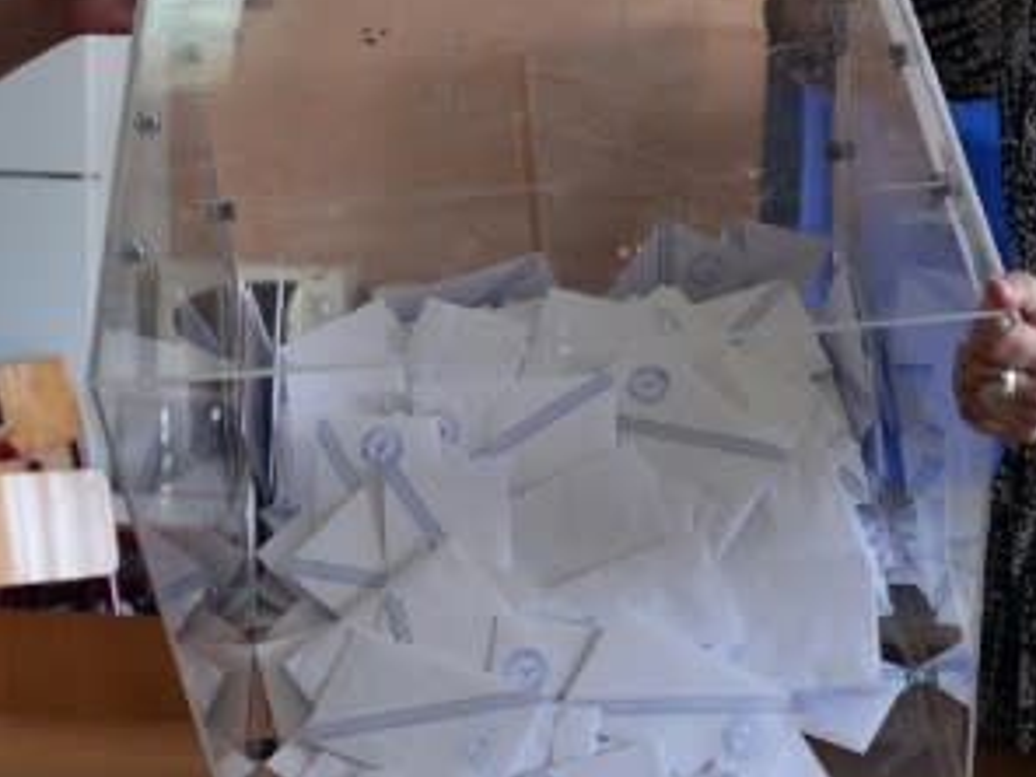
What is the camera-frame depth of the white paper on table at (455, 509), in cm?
92.6
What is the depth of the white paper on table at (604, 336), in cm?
97.8
